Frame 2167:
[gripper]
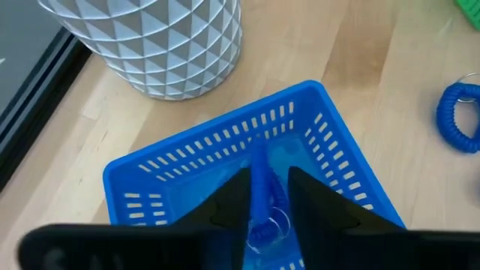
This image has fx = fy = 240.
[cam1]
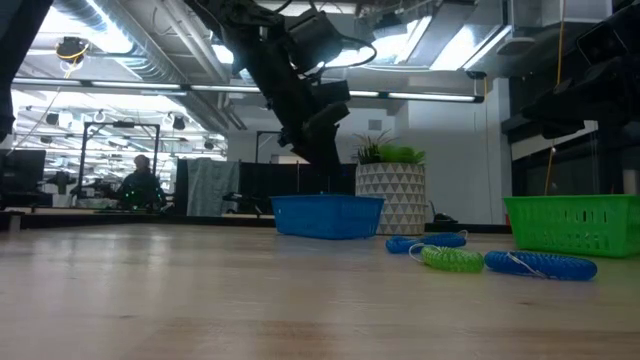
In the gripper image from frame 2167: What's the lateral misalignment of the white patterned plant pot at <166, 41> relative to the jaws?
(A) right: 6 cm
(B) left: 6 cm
(B)

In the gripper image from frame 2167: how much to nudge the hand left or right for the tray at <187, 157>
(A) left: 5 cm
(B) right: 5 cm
(A)

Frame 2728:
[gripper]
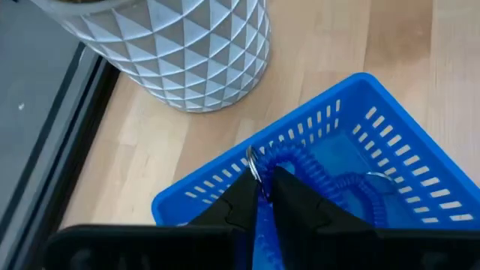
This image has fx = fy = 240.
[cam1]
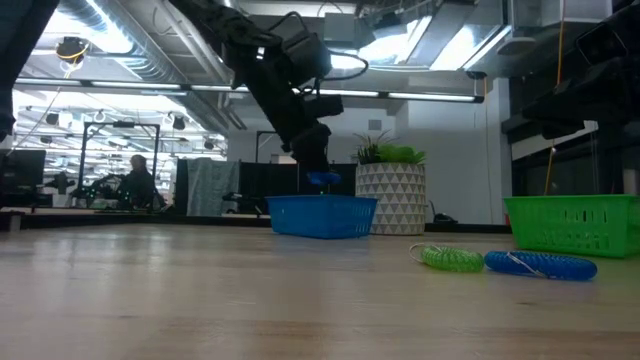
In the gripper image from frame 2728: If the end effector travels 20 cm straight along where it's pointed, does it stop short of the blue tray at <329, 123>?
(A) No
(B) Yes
(A)

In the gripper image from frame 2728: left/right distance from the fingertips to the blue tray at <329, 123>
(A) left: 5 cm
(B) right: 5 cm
(B)

